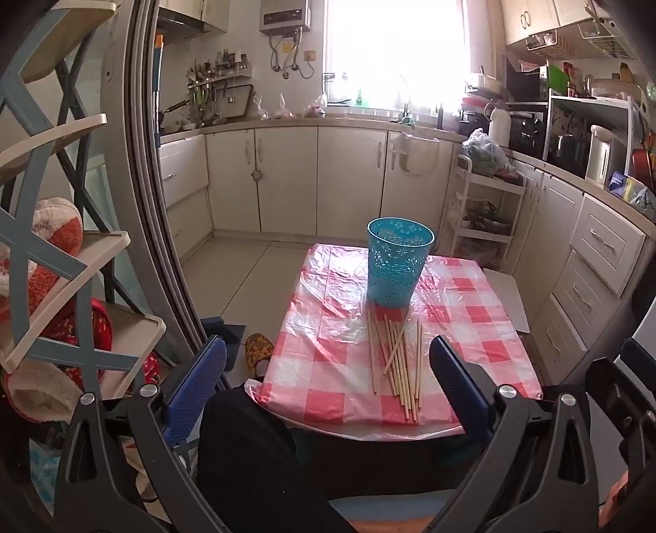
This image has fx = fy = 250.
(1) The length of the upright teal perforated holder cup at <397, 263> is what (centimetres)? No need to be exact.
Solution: roughly 19 cm
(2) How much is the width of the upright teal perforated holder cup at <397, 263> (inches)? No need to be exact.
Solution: roughly 4 in
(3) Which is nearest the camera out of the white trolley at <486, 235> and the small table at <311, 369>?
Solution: the small table
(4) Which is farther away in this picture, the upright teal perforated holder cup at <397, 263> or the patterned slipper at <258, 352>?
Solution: the patterned slipper
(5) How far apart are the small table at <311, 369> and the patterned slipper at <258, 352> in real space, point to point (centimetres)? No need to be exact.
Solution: roughly 49 cm
